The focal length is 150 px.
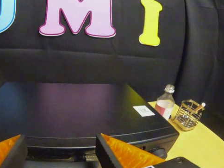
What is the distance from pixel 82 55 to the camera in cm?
68.5

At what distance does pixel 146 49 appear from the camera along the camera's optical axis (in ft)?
2.738

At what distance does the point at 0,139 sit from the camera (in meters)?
0.137

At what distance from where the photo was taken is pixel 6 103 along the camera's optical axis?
0.715 ft

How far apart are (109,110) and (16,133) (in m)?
0.154

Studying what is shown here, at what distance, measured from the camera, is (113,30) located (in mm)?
708

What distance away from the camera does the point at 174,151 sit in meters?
0.413

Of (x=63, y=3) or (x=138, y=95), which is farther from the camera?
(x=63, y=3)

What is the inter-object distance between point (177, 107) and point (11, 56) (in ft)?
2.701

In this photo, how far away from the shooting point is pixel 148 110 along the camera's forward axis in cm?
27.9

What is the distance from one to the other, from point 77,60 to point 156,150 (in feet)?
1.900

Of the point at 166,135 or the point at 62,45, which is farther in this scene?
the point at 62,45

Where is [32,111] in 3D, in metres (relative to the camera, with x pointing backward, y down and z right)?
(-0.217, 0.053, -0.125)

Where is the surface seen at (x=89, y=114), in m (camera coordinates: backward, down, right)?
(-0.237, 0.057, -0.034)

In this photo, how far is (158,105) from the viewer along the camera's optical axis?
468 mm

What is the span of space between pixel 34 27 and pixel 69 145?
592mm

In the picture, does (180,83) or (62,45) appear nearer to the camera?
(62,45)
